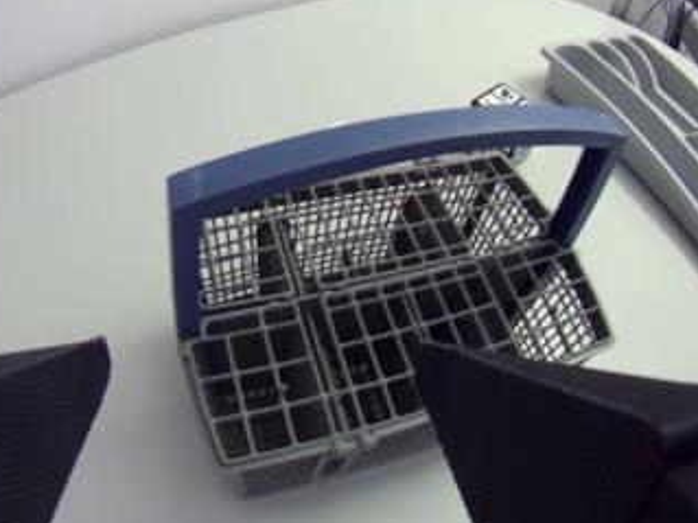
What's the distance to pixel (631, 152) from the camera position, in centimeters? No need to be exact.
51 cm.
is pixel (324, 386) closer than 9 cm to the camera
No.
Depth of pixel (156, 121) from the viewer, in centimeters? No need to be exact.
47 cm.
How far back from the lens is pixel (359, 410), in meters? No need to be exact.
0.21 m.
